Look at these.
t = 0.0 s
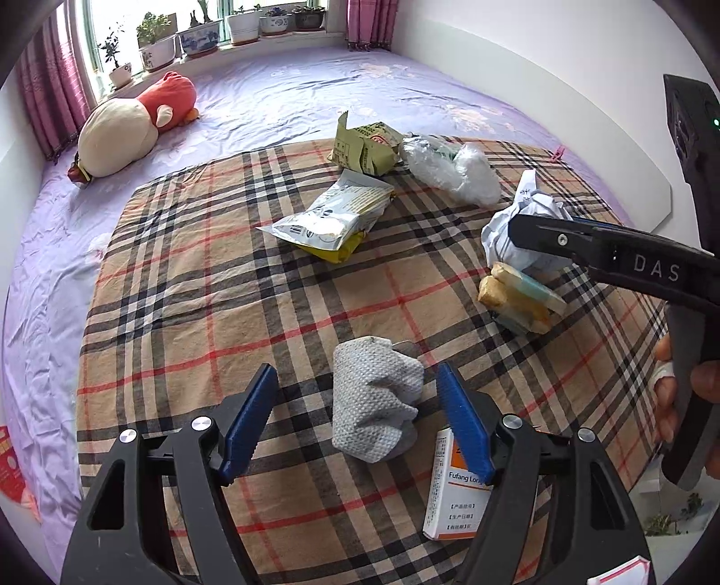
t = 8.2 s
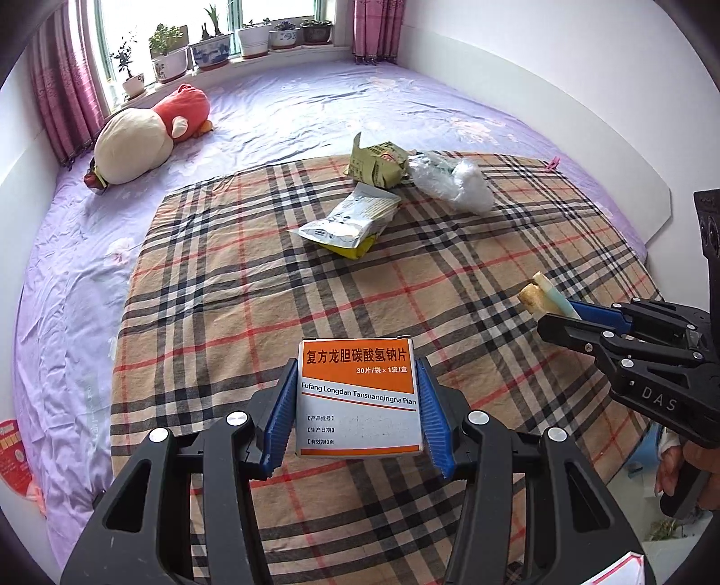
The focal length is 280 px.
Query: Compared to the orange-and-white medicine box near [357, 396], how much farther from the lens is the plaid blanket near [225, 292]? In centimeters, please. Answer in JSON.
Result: {"estimate_cm": 7.1}
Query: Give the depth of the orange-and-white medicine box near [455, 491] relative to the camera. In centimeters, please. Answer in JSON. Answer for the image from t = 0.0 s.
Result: {"estimate_cm": 8.4}
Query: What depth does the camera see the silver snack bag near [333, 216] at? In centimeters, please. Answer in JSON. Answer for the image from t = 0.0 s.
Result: {"estimate_cm": 15.3}
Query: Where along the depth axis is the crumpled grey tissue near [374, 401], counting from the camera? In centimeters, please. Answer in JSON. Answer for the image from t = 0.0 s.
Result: {"estimate_cm": 9.8}
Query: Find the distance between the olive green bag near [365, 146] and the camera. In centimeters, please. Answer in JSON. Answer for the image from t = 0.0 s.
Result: {"estimate_cm": 16.8}
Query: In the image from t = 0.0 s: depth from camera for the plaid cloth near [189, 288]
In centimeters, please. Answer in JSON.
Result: {"estimate_cm": 14.4}
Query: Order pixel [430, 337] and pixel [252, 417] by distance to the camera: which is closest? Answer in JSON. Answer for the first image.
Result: {"estimate": "pixel [252, 417]"}
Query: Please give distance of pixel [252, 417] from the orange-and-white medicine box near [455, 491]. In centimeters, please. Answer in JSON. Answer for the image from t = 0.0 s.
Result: {"estimate_cm": 8.2}
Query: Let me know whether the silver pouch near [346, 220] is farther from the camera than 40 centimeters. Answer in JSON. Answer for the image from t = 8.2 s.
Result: {"estimate": false}
